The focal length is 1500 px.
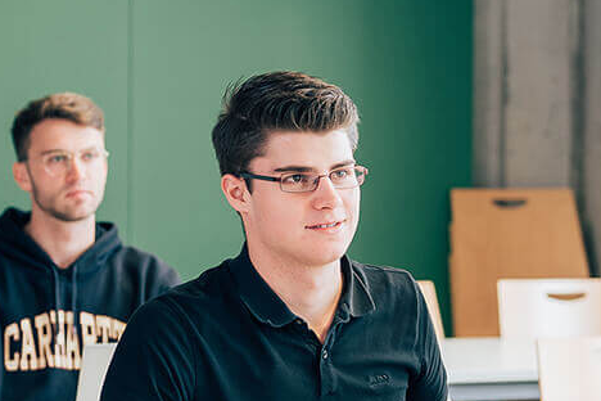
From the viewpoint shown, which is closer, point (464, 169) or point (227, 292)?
point (227, 292)

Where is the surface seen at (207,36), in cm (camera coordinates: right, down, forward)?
(-39, -69, 636)

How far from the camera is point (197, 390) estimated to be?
2.13m

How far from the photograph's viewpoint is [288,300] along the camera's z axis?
220 centimetres

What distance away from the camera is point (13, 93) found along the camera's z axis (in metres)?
6.09

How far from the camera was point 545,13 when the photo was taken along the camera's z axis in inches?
270

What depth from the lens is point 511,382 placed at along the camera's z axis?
13.8 ft

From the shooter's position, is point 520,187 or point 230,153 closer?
point 230,153

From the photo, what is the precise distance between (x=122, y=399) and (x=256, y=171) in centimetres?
37

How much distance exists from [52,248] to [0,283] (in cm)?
16

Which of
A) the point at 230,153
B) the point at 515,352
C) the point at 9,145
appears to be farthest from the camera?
the point at 9,145

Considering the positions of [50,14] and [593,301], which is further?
[50,14]

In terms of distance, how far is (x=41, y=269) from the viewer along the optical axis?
3.81 m

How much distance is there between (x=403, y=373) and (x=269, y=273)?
27cm

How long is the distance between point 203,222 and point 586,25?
6.57 ft

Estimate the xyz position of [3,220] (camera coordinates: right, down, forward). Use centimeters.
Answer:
(-77, 5, 390)

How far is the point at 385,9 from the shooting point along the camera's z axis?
6.64 meters

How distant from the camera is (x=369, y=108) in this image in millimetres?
6628

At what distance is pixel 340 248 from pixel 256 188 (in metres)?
0.15

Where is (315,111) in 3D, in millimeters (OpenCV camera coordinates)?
(21, -126, 2135)

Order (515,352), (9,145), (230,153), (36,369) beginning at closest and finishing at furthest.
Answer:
(230,153)
(36,369)
(515,352)
(9,145)

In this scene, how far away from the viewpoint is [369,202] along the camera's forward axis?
260 inches

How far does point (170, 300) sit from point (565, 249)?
4.61 meters
